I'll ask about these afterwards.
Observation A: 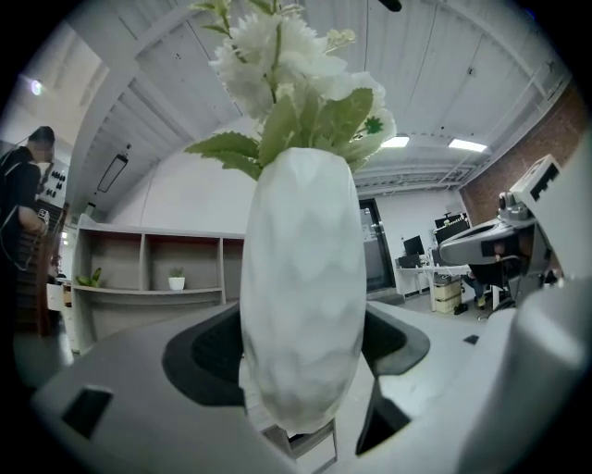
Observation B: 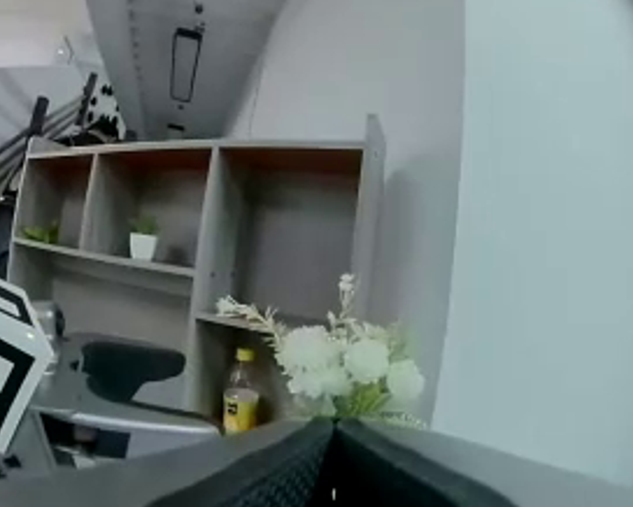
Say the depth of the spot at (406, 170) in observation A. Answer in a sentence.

The spot at (406, 170) in observation A has a depth from the camera of 2.36 metres.

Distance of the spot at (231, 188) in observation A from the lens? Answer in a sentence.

The distance between the camera and the spot at (231, 188) in observation A comes out to 1.02 metres.

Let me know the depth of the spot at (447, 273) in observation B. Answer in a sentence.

From the lens, the spot at (447, 273) in observation B is about 0.50 metres away.

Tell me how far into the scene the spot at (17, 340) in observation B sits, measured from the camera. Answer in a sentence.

The range from the camera to the spot at (17, 340) in observation B is 0.14 metres.

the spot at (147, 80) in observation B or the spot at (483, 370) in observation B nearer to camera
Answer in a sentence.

Of the spot at (147, 80) in observation B and the spot at (483, 370) in observation B, the lower depth value goes to the spot at (483, 370) in observation B.

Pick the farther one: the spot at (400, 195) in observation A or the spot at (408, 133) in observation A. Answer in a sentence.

Of the spot at (400, 195) in observation A and the spot at (408, 133) in observation A, the more remote from the camera is the spot at (400, 195) in observation A.

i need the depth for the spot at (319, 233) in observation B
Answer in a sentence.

The spot at (319, 233) in observation B appears at a camera distance of 0.64 metres.

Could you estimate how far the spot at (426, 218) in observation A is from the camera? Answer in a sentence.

The spot at (426, 218) in observation A appears at a camera distance of 2.97 metres.

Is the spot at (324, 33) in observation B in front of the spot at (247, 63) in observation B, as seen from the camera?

Yes.

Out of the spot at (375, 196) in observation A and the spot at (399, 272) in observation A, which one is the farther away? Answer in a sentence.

Checking the spot at (375, 196) in observation A against the spot at (399, 272) in observation A, the farther from the camera turns out to be the spot at (375, 196) in observation A.

